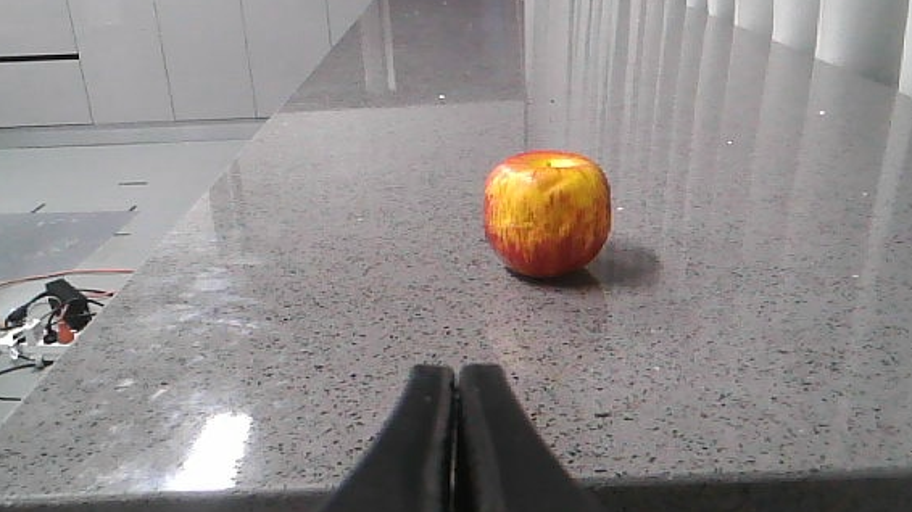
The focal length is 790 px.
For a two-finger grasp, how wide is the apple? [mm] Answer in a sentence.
The span of the apple from edge to edge is 70 mm.
